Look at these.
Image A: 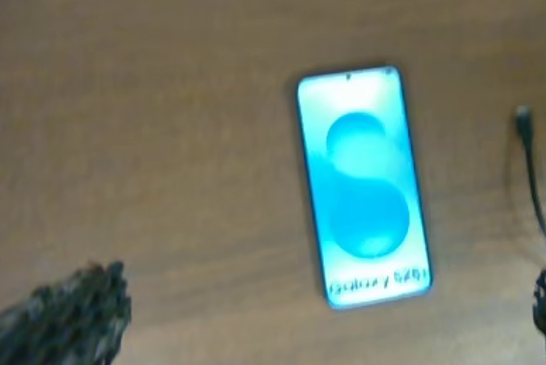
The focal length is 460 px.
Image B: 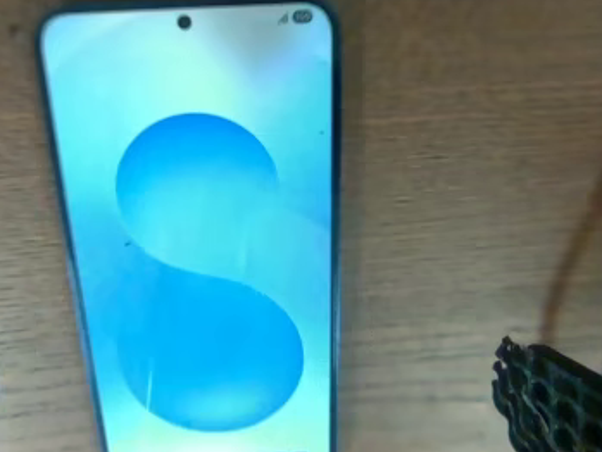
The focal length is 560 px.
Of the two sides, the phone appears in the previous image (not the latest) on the right.
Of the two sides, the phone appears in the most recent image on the left.
